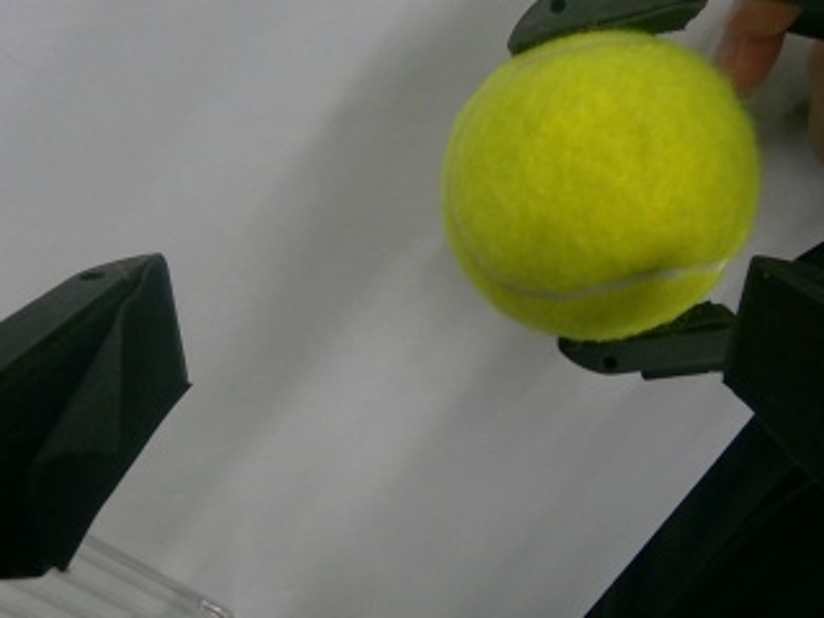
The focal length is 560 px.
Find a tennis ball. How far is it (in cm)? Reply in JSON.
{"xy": [601, 171], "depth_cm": 9.4}
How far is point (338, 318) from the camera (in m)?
0.191
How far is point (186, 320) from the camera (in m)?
0.183
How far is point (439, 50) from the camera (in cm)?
17.8
